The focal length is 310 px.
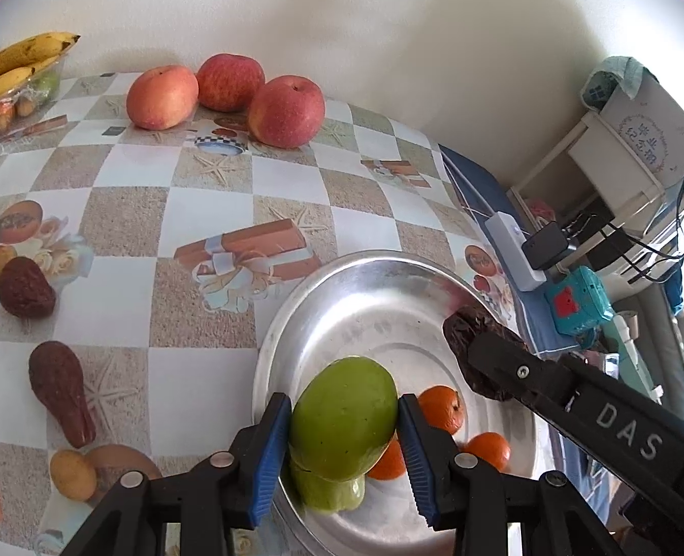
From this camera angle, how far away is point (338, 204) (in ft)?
0.86

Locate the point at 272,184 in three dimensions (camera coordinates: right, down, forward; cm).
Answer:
(-5.6, -7.8, 24.5)

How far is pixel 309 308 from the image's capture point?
17.9 centimetres

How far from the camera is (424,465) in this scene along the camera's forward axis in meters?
0.07

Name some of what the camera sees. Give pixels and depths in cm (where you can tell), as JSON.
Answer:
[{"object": "steel bowl", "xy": [335, 306], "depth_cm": 20.2}, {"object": "small yellow-brown fruit", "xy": [73, 474]}, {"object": "green mango", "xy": [343, 426], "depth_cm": 9.2}, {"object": "checked tablecloth", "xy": [132, 215], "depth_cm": 17.7}]

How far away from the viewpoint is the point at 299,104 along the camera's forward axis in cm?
25.0

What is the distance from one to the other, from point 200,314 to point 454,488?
0.522ft

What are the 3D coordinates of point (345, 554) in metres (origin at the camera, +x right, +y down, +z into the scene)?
(0.002, 0.132, 0.106)

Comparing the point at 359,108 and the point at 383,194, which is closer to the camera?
the point at 383,194

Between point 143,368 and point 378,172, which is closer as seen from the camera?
point 143,368

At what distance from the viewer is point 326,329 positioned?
7.76 inches

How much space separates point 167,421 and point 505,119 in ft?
2.06

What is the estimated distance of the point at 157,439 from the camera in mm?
122

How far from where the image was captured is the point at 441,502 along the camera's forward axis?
5.7 centimetres

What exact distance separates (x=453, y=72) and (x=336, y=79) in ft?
0.59

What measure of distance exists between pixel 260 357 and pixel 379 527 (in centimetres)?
12.5

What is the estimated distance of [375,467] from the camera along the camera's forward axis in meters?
0.14

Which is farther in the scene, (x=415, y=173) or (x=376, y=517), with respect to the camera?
(x=415, y=173)
